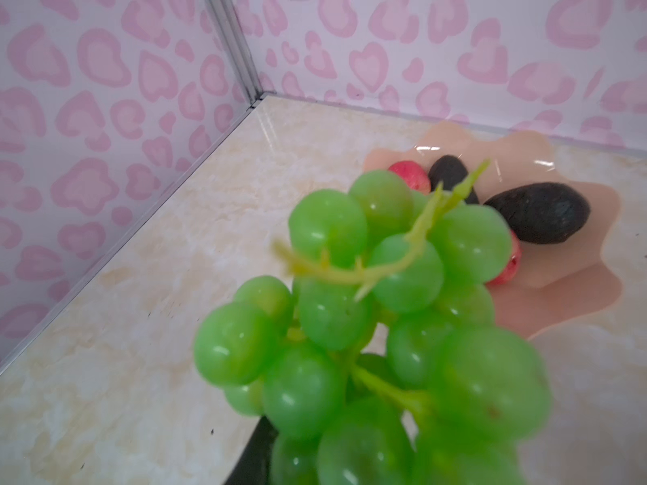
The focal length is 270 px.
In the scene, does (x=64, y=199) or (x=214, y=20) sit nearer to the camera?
(x=64, y=199)

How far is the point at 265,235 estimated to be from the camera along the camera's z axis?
0.39 meters

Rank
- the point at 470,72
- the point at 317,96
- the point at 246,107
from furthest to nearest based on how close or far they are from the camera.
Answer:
the point at 246,107, the point at 317,96, the point at 470,72

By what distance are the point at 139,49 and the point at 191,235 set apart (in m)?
0.30

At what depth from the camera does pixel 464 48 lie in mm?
377

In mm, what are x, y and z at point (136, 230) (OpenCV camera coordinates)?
(-310, -18, 455)

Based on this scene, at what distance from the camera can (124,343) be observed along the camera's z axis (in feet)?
1.13

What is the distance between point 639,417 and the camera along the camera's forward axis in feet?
0.70

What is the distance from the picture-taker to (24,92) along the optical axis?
14.18 inches

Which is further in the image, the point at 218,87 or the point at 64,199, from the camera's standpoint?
the point at 218,87

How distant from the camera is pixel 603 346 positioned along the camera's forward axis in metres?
0.24

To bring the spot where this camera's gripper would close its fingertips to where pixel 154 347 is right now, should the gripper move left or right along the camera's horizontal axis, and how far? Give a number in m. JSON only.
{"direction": "left", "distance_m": 0.205}

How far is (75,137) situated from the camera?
1.367ft

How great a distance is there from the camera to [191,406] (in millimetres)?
288

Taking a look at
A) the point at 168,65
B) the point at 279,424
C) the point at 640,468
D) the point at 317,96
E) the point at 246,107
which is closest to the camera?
the point at 279,424

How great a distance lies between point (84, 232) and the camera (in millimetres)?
464

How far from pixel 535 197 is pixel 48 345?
1.961 ft

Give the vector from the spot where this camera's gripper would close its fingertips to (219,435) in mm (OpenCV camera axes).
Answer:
(-101, 128, 174)

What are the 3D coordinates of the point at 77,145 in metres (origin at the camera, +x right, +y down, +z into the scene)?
(-0.378, -0.140, 0.420)

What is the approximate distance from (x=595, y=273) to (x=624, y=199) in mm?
158

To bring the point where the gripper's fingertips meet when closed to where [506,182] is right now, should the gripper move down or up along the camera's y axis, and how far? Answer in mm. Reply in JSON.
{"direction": "up", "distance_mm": 116}

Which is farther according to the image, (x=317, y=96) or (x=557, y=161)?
(x=317, y=96)

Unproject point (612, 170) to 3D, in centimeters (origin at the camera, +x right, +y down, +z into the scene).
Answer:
(35.4, -8.3, 33.0)

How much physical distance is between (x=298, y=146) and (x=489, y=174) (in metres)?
0.30

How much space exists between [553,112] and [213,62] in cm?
59.9

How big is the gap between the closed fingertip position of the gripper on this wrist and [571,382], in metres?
0.26

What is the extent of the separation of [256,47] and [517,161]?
0.53m
